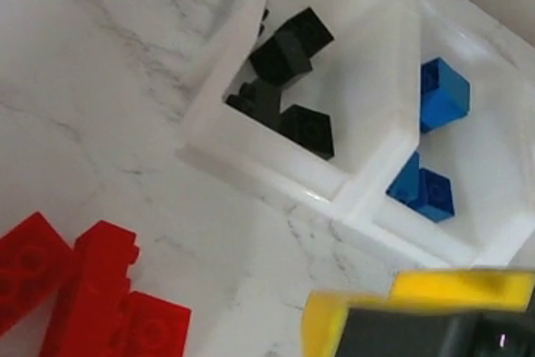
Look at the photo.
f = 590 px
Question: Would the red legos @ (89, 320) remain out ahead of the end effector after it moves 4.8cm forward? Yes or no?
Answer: yes

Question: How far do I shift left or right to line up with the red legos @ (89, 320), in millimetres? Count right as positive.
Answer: -75

